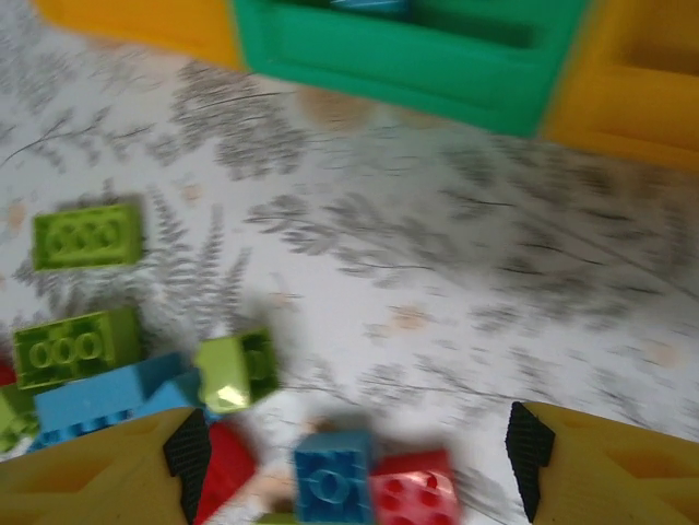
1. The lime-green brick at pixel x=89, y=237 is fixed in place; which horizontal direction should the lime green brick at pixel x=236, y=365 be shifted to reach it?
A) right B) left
B) left
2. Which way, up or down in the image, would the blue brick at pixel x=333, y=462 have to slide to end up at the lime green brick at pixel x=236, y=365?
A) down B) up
B) up
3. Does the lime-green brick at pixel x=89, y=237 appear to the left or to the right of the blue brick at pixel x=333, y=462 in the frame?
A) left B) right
A) left
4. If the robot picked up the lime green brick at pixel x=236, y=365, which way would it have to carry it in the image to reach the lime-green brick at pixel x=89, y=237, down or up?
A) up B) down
A) up
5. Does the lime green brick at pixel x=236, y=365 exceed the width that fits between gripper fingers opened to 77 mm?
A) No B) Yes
A) No
